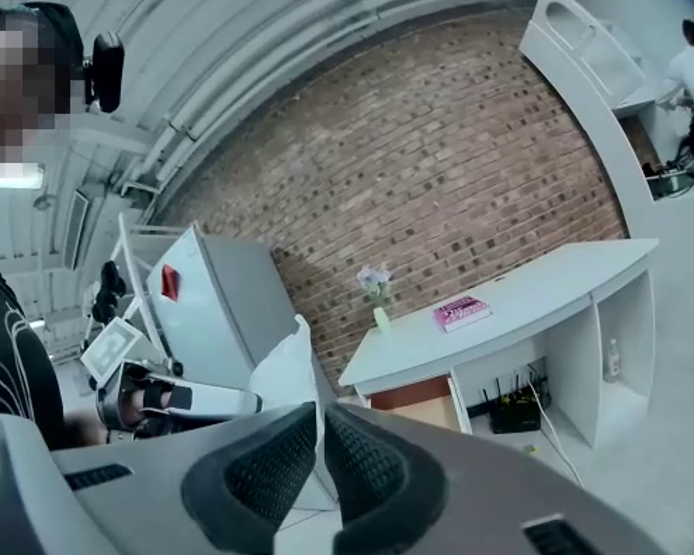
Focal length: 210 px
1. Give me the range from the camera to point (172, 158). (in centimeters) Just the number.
127.0
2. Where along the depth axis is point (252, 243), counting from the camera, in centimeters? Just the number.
120.4
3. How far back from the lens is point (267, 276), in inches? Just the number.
48.0
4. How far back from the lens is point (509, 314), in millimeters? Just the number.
610
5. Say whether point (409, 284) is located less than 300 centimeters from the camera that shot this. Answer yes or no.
Yes
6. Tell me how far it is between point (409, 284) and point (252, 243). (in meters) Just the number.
0.966
